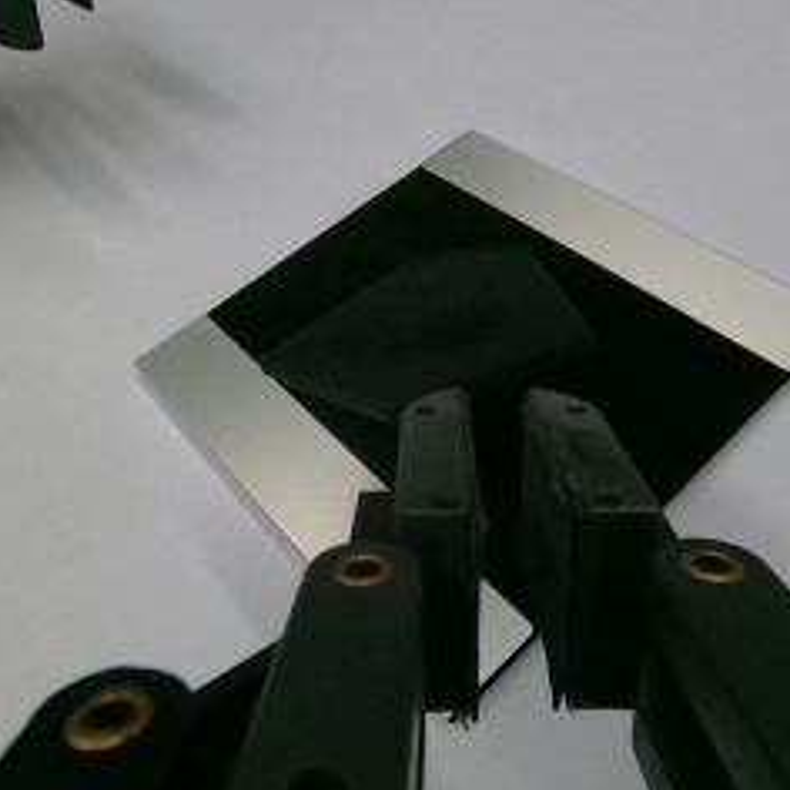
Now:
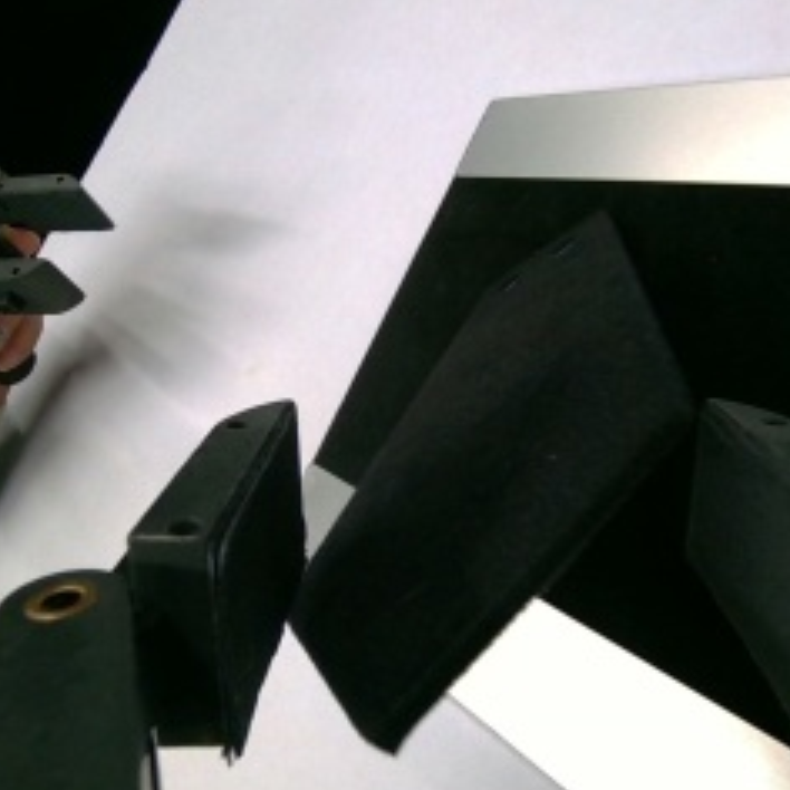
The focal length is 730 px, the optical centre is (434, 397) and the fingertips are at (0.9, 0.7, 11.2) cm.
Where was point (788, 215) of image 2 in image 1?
[638, 308]
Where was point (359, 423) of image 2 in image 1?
[262, 303]
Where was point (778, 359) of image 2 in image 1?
[596, 387]
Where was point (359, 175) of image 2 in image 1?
[333, 119]
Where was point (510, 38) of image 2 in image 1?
[502, 98]
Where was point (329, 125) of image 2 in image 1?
[323, 66]
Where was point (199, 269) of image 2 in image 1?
[139, 106]
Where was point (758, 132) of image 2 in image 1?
[641, 252]
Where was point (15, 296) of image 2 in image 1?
out of view
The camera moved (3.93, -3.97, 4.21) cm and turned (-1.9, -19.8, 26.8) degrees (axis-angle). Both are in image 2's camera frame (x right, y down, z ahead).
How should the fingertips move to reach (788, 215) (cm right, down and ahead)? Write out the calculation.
Same point in image 1: (638, 308)
Lens distortion: small
Corrected for the turn = (638, 308) rotated by (1.9, 19.8, -26.8) degrees = (860, 106)
Parallax in y = 106 - 215 = -109 px
Pixels from centre = 106 - 397 = -291 px
Depth = (focal length × move down - pixels from centre × move ahead) / parallax = (730 × (-3.97) - (-291) × 4.21) / (-109) = (-2898.1 - (-1225.11)) / (-109) = -1672.99 / (-109) = 15.3 cm
Right of the camera = (x - centre x) × depth / focal length = (788 - 434) × 15.3 / 730 = 7.4 cm
Down from the camera = (y - centre y) × depth / focal length = (215 - 397) × 15.3 / 730 = -3.8 cm
From the fingertips = (right, down, depth) - fingertips = (7.4, -3.8, 15.3) - (0.9, 0.7, 11.2) = (6.5, -4.5, 4.1) cm
Between the fingers? no
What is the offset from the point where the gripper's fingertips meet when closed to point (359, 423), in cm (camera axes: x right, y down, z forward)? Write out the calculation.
Same point in image 1: (262, 303)
Lens distortion: small
Corrected for the turn = (262, 303) rotated by (1.9, 19.8, -26.8) degrees = (480, 310)
Parallax in x = 480 - 359 = 121 px
Pixels from centre = 480 - 434 = 46 px
Depth = (focal length × move right - pixels from centre × move ahead) / parallax = (730 × 3.93 - 46 × 4.21) / 121 = (2868.9 - 193.66) / 121 = 2675.24 / 121 = 22.1 cm
Right of the camera = (x - centre x) × depth / focal length = (359 - 434) × 22.1 / 730 = -2.3 cm
Down from the camera = (y - centre y) × depth / focal length = (423 - 397) × 22.1 / 730 = 0.8 cm
From the fingertips = (right, down, depth) - fingertips = (-2.3, 0.8, 22.1) - (0.9, 0.7, 11.2) = (-3.2, 0.1, 10.9) cm
Between the fingers? no
